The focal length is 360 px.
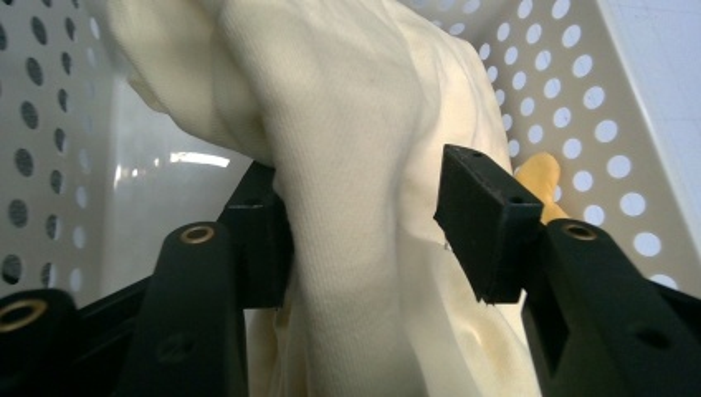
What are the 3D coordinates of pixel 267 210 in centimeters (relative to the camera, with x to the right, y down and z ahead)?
(-1.9, 0.3, 8.0)

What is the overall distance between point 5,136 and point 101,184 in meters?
0.06

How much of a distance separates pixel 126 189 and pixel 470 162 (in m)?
0.14

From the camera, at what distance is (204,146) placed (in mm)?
168

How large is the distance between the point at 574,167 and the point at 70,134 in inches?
7.77

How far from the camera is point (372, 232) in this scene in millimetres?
75

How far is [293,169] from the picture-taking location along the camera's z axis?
73 millimetres

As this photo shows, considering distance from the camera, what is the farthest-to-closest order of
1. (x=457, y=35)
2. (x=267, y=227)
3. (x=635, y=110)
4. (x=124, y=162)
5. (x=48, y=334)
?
(x=457, y=35)
(x=124, y=162)
(x=635, y=110)
(x=267, y=227)
(x=48, y=334)

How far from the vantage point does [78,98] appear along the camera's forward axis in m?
0.13

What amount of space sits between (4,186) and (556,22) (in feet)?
0.68

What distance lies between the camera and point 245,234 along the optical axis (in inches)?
3.19

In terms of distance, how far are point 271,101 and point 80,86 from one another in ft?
0.35

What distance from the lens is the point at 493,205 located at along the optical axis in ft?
0.27

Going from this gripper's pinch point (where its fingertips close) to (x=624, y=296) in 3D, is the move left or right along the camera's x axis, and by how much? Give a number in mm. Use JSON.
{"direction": "right", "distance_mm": 41}

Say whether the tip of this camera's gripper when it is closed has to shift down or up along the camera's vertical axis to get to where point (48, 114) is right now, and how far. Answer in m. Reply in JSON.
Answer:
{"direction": "up", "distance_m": 0.022}

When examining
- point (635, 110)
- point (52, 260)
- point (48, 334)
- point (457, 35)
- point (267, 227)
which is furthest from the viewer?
point (457, 35)

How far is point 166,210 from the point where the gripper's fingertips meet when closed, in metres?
0.10

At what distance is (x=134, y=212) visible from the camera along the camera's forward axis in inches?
6.01

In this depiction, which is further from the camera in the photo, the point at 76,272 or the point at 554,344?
the point at 76,272

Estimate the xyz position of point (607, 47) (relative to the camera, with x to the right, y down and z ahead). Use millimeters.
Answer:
(99, -59, 138)

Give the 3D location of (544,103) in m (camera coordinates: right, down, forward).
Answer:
(0.090, -0.045, 0.166)

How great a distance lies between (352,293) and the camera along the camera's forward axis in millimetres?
71

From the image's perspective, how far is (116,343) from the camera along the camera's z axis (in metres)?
0.06

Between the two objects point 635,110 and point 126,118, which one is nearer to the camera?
point 635,110

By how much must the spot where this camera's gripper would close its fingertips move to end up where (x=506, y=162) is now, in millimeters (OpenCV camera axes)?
(75, -14, 77)

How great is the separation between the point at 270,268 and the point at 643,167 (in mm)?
135
